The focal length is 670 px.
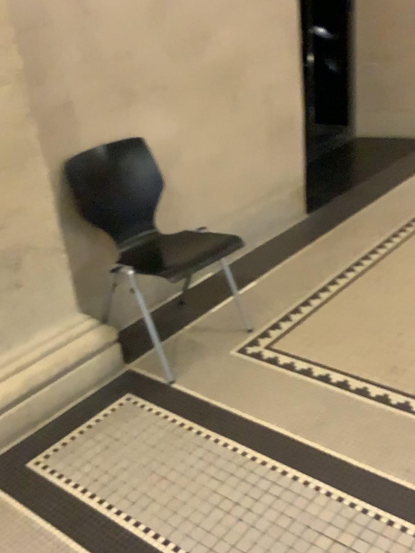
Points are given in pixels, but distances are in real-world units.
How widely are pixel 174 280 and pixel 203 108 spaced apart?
41.4 inches

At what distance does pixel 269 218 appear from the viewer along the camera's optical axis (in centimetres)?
377

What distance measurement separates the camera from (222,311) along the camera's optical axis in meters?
3.06

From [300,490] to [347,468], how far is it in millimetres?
175

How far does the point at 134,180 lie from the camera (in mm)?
2819

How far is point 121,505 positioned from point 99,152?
1395mm

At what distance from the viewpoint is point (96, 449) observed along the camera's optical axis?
228 cm

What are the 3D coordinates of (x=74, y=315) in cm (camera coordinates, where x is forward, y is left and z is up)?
(260, 51, -15)

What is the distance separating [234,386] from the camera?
2526 mm

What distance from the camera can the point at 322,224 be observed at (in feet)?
12.7

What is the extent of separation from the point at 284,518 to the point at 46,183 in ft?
4.54

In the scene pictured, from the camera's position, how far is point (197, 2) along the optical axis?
2.99 m

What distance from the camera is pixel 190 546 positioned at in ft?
6.11

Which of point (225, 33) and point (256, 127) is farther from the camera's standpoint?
point (256, 127)

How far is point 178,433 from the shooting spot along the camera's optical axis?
231 cm

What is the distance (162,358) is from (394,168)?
8.74 ft

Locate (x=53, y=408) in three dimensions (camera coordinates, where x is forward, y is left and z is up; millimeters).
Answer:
(2474, 572, -491)

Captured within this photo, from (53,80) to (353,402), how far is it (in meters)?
1.61

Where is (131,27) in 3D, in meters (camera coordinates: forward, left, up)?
(2.74, 0.31, 1.00)
